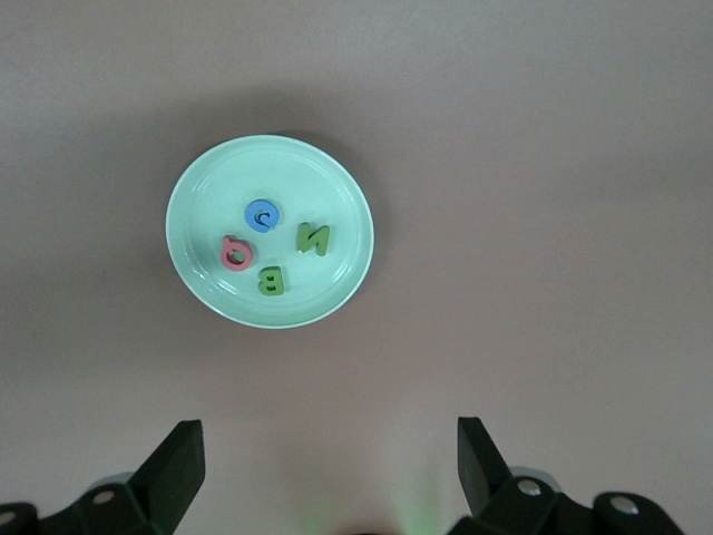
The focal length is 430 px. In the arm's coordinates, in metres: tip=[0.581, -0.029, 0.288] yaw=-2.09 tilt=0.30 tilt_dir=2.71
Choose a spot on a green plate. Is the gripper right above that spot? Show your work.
Green plate: at (329, 184)
Where the gripper would land: (336, 211)
Offset right in the image ≈ -0.007 m
Offset up in the image ≈ 0.026 m
Image right, in the arm's axes = (cos(yaw), sin(yaw)) = (cos(-2.09), sin(-2.09)) = (-0.496, -0.868)
Image up, in the arm's axes = (-sin(yaw), cos(yaw)) = (0.868, -0.496)
Move = offset right × image right + offset up × image up = -0.007 × (-0.496, -0.868) + 0.026 × (0.868, -0.496) = (0.026, -0.007) m
Goal = tip + move = (0.581, -0.029) + (0.026, -0.007) = (0.607, -0.036) m
Distance to move = √(0.026² + (-0.007)²) = 0.027 m
Lined up (within 0.02 m)? 0.027 ≥ 0.02, so no
